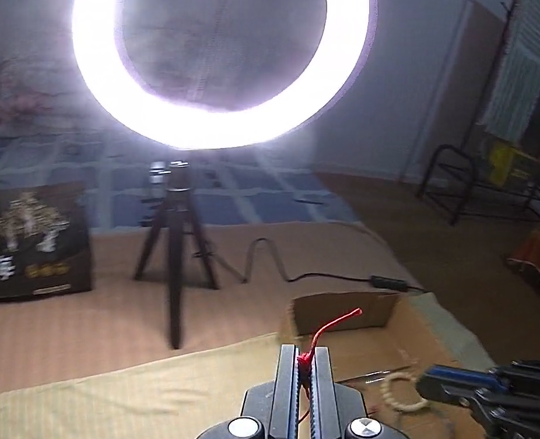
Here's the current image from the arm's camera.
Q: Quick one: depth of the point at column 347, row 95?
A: roughly 180.3 centimetres
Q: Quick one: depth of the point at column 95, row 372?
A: roughly 32.4 centimetres
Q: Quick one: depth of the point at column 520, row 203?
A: roughly 258.9 centimetres
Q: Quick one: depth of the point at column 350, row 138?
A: roughly 195.3 centimetres
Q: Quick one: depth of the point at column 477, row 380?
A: roughly 18.7 centimetres
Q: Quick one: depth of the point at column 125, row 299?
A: roughly 43.1 centimetres
